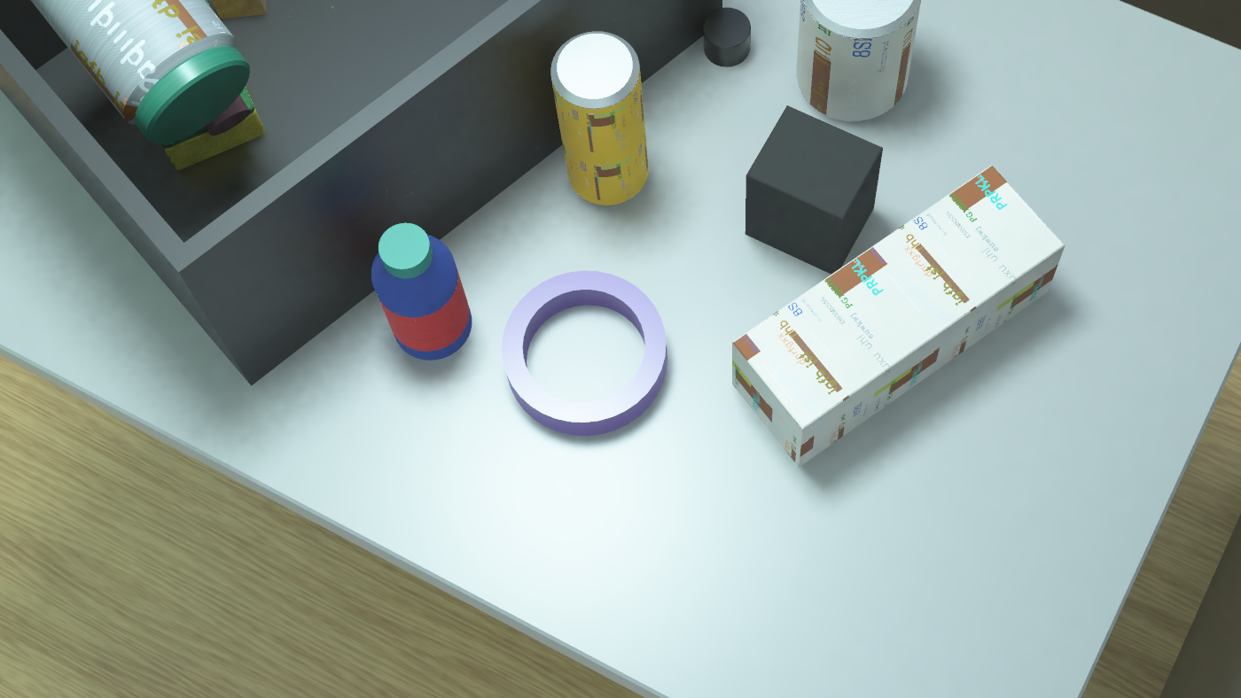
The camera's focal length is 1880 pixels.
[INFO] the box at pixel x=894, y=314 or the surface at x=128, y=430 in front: The box at pixel x=894, y=314
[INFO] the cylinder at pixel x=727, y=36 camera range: 124.5 cm
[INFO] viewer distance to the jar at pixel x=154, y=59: 109.7 cm
